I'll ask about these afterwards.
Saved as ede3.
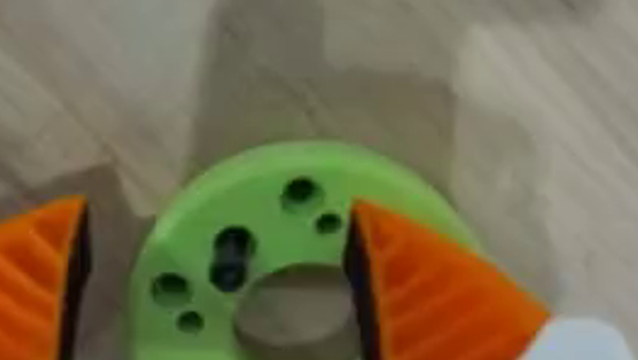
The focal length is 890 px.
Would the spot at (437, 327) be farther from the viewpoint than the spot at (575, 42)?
no
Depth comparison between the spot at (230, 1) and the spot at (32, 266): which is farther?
the spot at (230, 1)
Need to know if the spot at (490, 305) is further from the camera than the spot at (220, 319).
no
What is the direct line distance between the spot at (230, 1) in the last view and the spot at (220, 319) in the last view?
7.6cm
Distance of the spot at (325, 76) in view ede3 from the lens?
21.7cm
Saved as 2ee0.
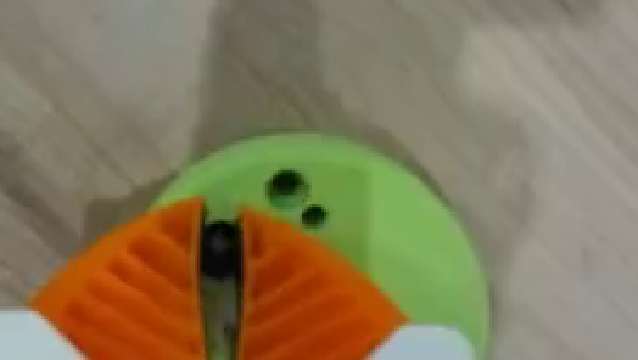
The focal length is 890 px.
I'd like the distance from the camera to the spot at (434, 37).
21.8cm
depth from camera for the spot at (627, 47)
22.3cm
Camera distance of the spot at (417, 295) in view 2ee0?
21.6cm
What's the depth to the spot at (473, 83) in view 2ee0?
22.1cm
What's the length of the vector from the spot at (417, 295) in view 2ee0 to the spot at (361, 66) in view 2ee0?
5.6cm
